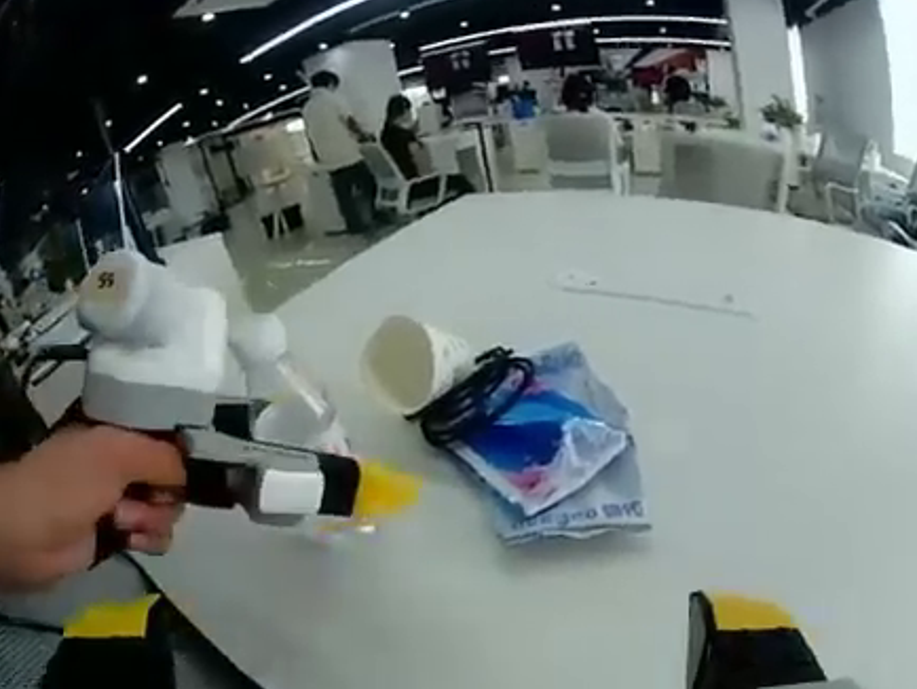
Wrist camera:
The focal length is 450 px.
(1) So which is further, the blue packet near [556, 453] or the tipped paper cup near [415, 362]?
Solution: tipped paper cup
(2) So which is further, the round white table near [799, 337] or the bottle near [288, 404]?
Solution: round white table
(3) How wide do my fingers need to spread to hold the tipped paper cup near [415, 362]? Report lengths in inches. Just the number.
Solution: 3
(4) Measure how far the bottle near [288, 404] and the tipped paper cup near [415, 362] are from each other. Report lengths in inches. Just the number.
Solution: 5
